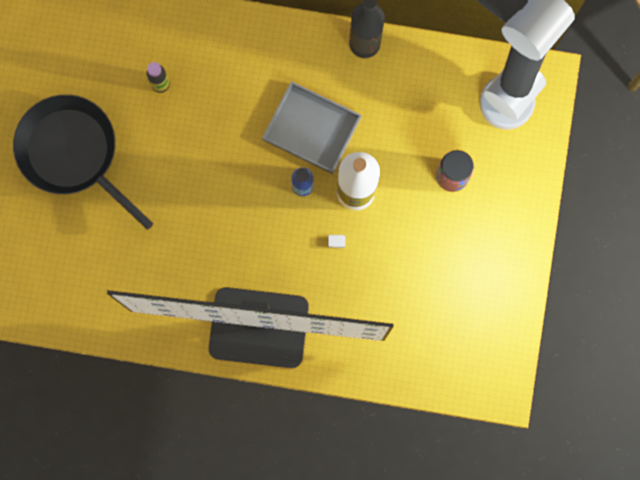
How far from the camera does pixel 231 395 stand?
3.916 metres

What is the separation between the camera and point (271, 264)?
3.144m

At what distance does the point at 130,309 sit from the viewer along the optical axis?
299.1 cm

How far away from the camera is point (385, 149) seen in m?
3.187

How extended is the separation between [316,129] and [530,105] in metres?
0.507

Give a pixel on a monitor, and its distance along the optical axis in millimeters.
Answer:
[255, 324], 2993 millimeters

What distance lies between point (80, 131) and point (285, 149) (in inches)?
19.22

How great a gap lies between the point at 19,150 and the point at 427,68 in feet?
3.225

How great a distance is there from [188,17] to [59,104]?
0.372 meters

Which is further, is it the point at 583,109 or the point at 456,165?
the point at 583,109

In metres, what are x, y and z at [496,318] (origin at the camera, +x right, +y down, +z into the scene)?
(0.410, 0.182, 3.127)

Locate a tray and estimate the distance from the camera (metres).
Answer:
[311,127], 3.192 metres

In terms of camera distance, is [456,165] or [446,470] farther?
[446,470]

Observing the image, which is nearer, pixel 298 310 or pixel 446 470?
pixel 298 310

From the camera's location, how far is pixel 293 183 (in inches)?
121.11

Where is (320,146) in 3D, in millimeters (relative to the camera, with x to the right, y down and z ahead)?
(1, -221, 3185)

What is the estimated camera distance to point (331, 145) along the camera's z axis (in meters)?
3.185

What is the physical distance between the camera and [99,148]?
318.1 centimetres

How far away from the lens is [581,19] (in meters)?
4.094
